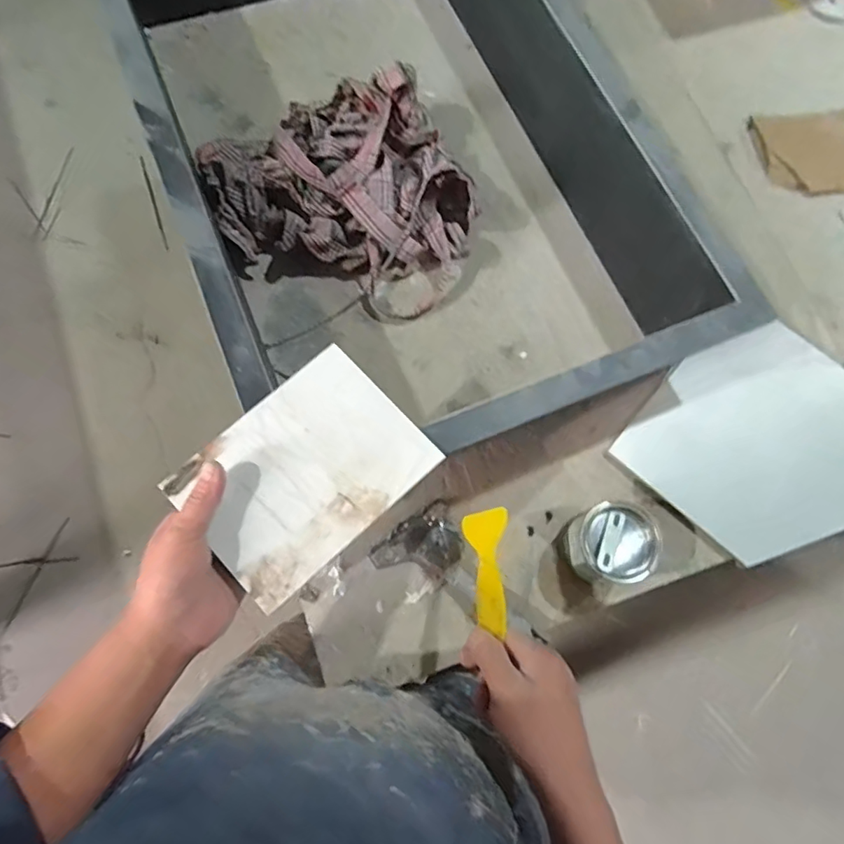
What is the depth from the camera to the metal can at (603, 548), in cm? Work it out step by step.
Opposite edges: (557, 541), (661, 541)
True size across the view ≈ 11.0 cm
Size in pixels = 661 - 557 = 104 px
Focal length ≈ 540 px
Distance from the camera = focal length × true size / size in pixels = 540 × 11.0 / 104 = 57.1 cm
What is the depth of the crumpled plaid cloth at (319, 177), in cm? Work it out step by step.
Opposite edges: (247, 262), (458, 164)
True size across the view ≈ 28.9 cm
Size in pixels = √((458 - 247)² + (262 - 164)²) = 233 px
Distance from the camera = focal length × true size / size in pixels = 540 × 28.9 / 233 = 67.0 cm
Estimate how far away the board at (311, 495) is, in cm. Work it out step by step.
Opposite edges: (213, 554), (388, 397)
True size across the view ≈ 19.5 cm
Size in pixels = √((388 - 213)² + (554 - 397)²) = 235 px
Distance from the camera = focal length × true size / size in pixels = 540 × 19.5 / 235 = 44.8 cm
